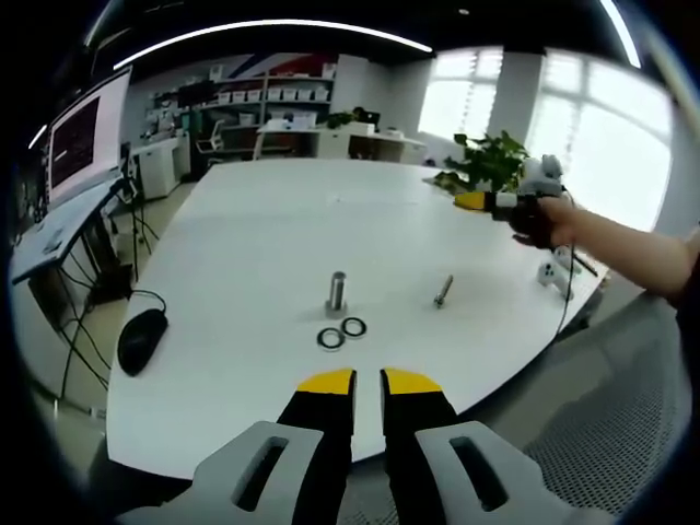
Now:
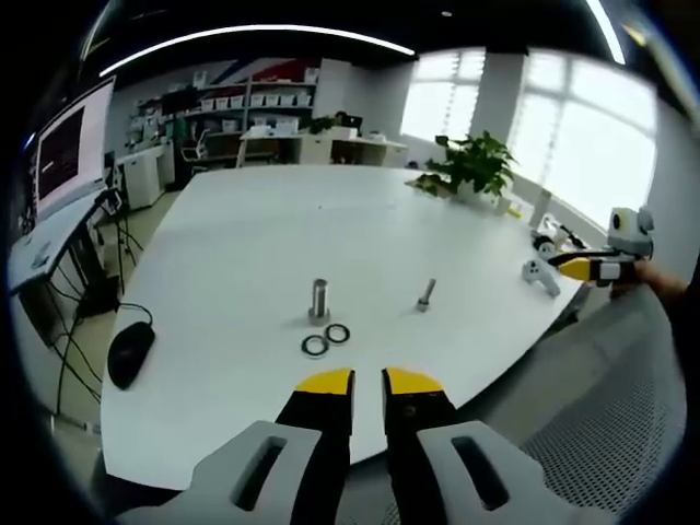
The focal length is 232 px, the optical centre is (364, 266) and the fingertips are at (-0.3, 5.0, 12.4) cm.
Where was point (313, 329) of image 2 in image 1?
[329, 322]
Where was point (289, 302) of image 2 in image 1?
[303, 296]
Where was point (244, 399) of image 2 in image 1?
[255, 391]
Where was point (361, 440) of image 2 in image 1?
[362, 439]
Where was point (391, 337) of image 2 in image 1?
[407, 333]
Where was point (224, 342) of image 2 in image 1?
[238, 333]
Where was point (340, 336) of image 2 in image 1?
[357, 330]
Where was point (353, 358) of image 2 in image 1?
[369, 353]
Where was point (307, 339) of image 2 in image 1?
[323, 332]
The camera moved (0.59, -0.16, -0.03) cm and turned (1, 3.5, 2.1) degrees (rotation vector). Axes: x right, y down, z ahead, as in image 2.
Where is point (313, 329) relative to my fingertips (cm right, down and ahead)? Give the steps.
Same point in image 1: (329, 322)
Lens distortion: small
Corrected for the turn = (329, 322) rotated by (-1, -3.5, -2.1) degrees = (316, 328)
Disparity in x = 316 - 313 = 3 px, too small to triangulate
Depth ≈ 30.5 cm
Right of the camera ≈ -7.0 cm
Down from the camera ≈ 8.6 cm
Offset = (right, down, depth) - fingertips = (-7.0, 8.6, 30.5) - (-0.3, 5.0, 12.4) = (-6.7, 3.6, 18.1) cm
If I closed now, would that point be between the fingertips? no
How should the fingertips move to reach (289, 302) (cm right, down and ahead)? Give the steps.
Same point in image 1: (303, 296)
Lens distortion: small
Corrected for the turn = (303, 296) rotated by (-1, -3.5, -2.1) degrees = (289, 303)
Disparity in y = 303 - 302 = 1 px, too small to triangulate
Depth ≈ 33.6 cm
Right of the camera ≈ -11.4 cm
Down from the camera ≈ 5.4 cm
Offset = (right, down, depth) - fingertips = (-11.4, 5.4, 33.6) - (-0.3, 5.0, 12.4) = (-11.1, 0.4, 21.2) cm
If I closed now, would that point be between the fingertips? no
